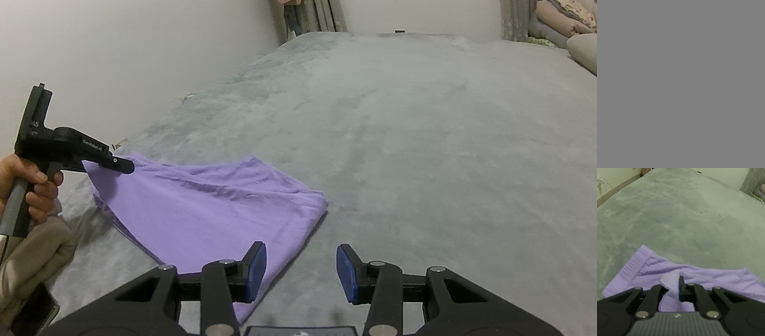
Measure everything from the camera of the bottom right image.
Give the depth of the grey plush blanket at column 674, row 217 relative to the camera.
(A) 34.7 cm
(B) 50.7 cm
A
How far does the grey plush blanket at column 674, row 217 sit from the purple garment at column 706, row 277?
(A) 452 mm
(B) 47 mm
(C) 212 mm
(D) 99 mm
C
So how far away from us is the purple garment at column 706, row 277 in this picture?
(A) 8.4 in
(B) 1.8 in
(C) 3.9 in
A
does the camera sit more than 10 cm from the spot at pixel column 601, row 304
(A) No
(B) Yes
A
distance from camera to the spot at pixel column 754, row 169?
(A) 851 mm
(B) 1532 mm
B
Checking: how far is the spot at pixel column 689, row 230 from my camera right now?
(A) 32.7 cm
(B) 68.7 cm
A
